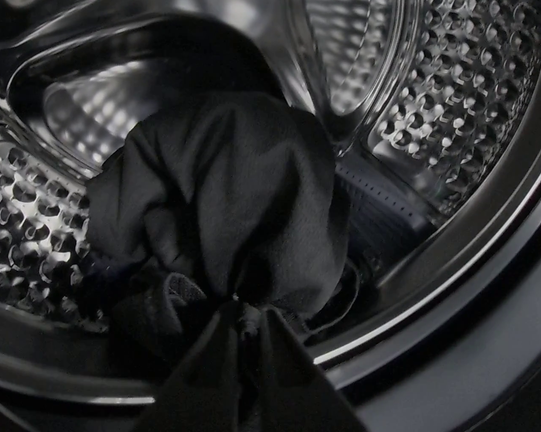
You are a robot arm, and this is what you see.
depth at point (398,319) ... 10.6 cm
depth at point (133,225) ... 11.1 cm
depth at point (169,154) ... 9.5 cm
depth at point (374,157) ... 28.9 cm
